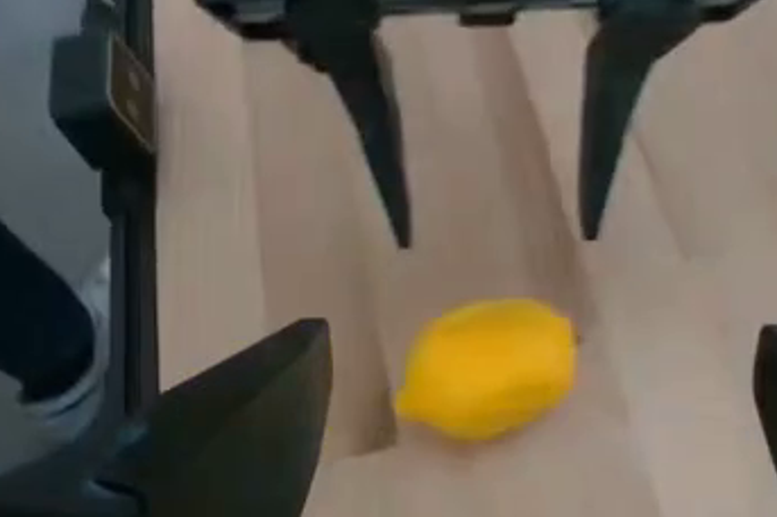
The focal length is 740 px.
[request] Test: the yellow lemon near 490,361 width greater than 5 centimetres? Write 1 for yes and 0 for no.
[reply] 1
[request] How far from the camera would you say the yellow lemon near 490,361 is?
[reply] 267 millimetres
